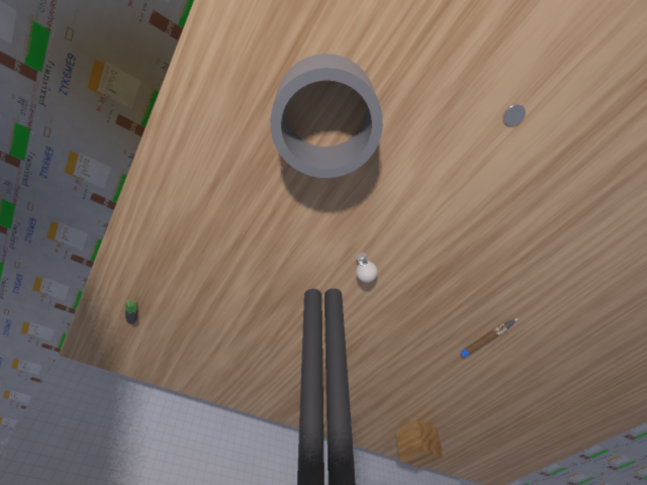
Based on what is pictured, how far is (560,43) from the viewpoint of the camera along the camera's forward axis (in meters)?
0.33

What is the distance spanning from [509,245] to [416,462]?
1.513ft

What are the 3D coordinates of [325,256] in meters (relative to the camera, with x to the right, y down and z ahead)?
(0.002, 0.017, 0.472)

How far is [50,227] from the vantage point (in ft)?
4.84

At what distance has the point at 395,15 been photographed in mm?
317

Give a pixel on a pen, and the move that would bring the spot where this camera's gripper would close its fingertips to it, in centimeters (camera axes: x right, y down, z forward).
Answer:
(487,337), offset (23.7, 11.6, 39.7)

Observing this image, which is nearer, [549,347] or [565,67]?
[565,67]

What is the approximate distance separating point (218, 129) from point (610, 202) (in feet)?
1.40

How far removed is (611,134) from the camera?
1.251 feet

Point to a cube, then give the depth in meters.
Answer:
[419, 444], 0.681 meters

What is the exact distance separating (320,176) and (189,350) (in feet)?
1.23

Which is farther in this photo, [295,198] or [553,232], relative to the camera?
[553,232]

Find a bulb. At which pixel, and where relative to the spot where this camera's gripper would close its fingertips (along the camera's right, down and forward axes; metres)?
(365,268), offset (0.050, 0.009, 0.297)

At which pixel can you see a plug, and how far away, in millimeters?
[130, 311], 511 millimeters

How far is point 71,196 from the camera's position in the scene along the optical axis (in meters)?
1.39

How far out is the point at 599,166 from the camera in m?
0.40

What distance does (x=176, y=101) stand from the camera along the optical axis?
0.36 m

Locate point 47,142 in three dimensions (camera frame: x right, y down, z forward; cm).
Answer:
(-90.5, -32.6, 126.8)

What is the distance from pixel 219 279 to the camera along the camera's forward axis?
0.49m

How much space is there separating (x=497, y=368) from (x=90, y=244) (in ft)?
4.96

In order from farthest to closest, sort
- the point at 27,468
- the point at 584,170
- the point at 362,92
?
the point at 27,468 > the point at 584,170 > the point at 362,92

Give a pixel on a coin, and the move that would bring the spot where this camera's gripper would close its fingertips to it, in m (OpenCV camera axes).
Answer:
(514, 114), offset (0.180, -0.143, 0.205)
